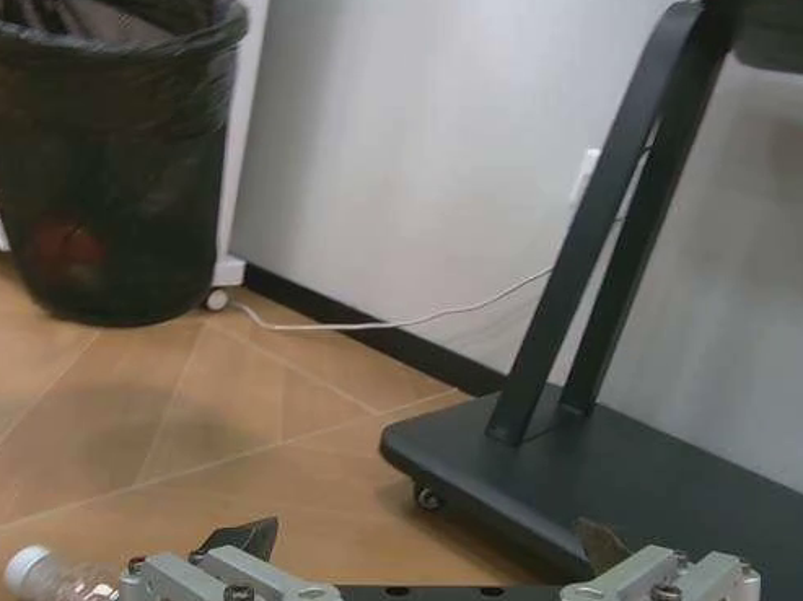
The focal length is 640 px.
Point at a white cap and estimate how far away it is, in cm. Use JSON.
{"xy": [26, 557], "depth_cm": 44.0}
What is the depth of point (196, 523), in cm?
59.7
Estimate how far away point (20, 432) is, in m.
0.667
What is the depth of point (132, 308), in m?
0.583
